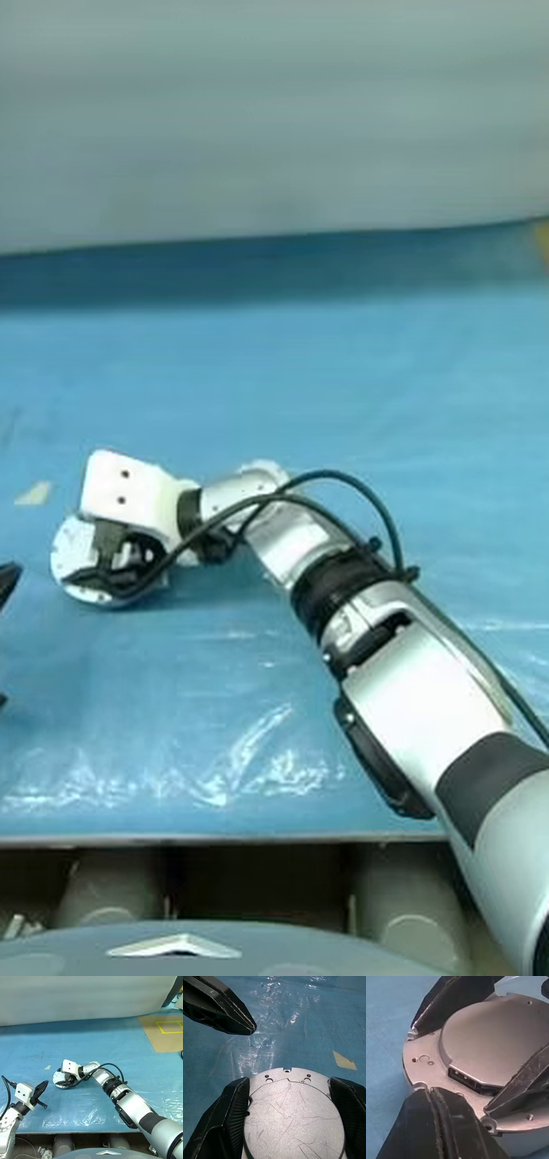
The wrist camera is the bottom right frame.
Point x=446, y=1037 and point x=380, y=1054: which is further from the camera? Probably point x=380, y=1054.
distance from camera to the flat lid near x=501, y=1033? About 15.8 cm from the camera.
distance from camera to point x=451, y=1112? 7.8 cm from the camera.
